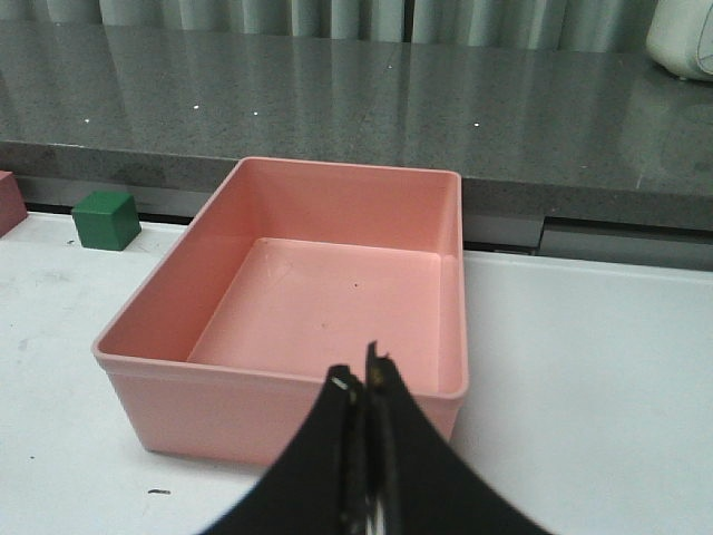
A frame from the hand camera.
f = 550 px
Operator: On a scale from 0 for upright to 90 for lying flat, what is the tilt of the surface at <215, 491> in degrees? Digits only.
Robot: 90
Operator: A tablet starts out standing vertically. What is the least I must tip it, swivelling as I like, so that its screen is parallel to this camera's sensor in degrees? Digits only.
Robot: 35
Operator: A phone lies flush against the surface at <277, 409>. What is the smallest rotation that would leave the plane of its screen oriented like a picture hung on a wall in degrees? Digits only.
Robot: 3
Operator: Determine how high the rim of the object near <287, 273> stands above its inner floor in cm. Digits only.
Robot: 9.6
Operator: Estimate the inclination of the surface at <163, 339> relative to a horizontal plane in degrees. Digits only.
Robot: 87
